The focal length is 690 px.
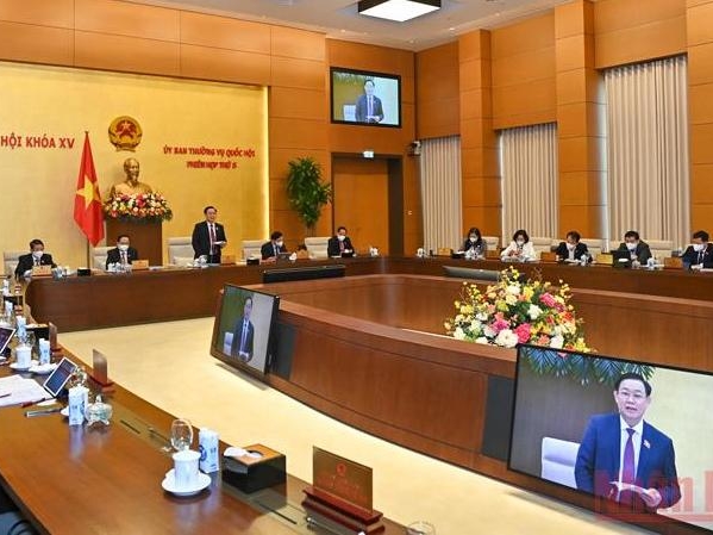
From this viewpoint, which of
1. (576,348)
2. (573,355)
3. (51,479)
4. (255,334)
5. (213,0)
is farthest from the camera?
(213,0)

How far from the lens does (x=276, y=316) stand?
191 inches

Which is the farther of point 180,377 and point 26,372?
point 180,377

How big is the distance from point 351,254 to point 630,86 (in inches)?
186

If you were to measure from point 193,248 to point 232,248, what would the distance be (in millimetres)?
2241

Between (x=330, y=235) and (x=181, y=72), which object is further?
(x=330, y=235)

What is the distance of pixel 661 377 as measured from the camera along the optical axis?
2602 mm

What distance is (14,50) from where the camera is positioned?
8.88 metres

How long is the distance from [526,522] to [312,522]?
147 centimetres

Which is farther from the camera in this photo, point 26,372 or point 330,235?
point 330,235

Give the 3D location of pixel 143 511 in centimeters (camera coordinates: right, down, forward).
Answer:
(-53, 61, 171)

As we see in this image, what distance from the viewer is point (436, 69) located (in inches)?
519

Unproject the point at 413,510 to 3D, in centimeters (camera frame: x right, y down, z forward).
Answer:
(24, 104, 299)

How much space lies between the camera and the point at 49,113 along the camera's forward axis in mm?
9365

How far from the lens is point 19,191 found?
30.2 ft

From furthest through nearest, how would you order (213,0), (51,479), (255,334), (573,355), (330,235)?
(330,235) → (213,0) → (255,334) → (573,355) → (51,479)

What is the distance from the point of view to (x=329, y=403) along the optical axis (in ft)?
14.1

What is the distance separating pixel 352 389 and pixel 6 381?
1.92 m

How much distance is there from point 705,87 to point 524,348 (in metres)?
7.50

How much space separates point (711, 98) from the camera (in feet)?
29.4

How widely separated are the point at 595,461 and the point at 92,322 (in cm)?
577

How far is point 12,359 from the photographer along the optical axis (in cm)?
343

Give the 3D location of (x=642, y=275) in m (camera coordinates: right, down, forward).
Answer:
(2.65, 0.08, 6.62)
